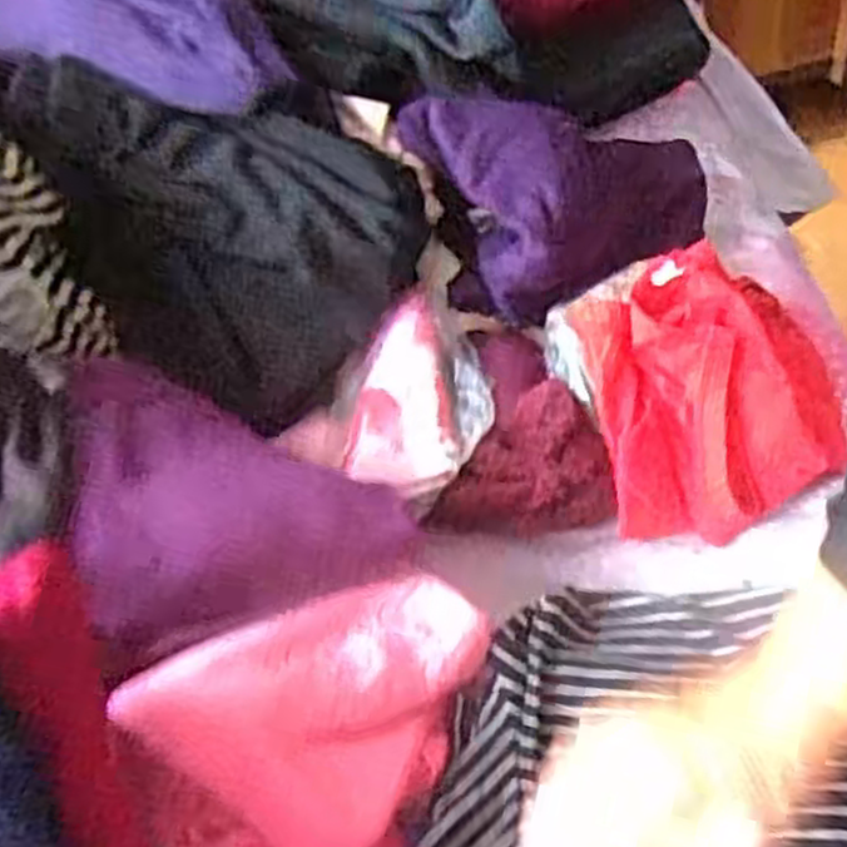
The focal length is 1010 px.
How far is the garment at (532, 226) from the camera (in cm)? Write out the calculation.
Edge pixels: (408, 148), (694, 150)
Physical span ≈ 20.9 cm
Apparent span = √((694 − 408)² + (150 − 148)²) = 286 px
Distance from the camera = focal length × physical span ÷ apparent span = 1010 × 20.9 ÷ 286 = 73.8 cm
